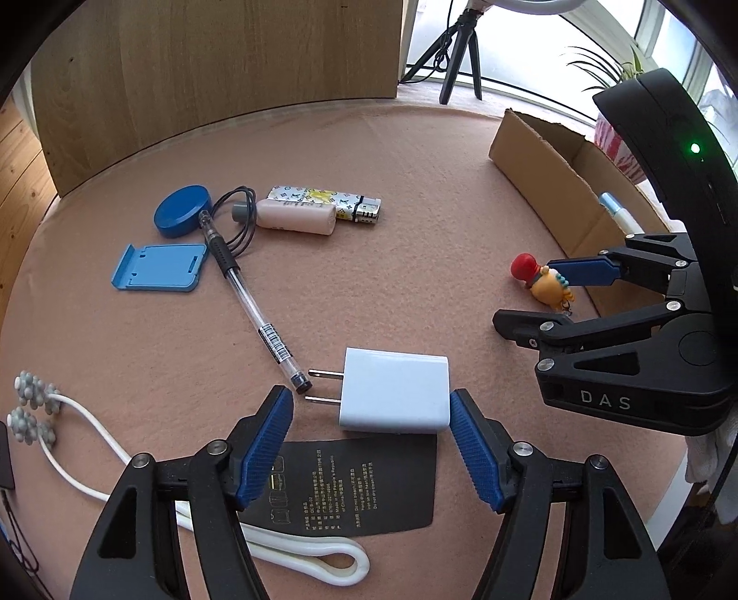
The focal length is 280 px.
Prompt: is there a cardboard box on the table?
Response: Yes, there is an open cardboard box on the right side.

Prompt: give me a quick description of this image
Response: A gripper with blue pads is positioned around a white charger on a pinkish-tan table with a pen, a dark card and other small items, while a second gripper sits at the right.

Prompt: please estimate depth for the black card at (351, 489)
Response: Somewhere near 11cm.

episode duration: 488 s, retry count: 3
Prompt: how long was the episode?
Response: 488 s

